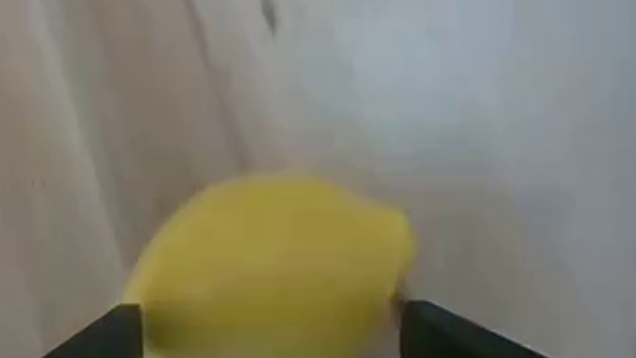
If you stretched a string from the spot at (38, 16) straight to the spot at (348, 149), how long would it be? Reply in plain English.
Roughly 7.9 cm.

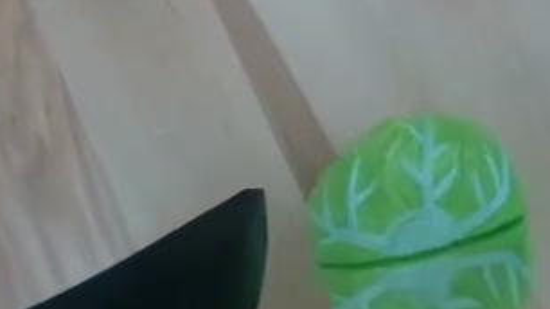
If you stretched a string from the spot at (520, 15) straight to the spot at (132, 270), how long would it be? Reply in plain English.
Roughly 13.0 cm.

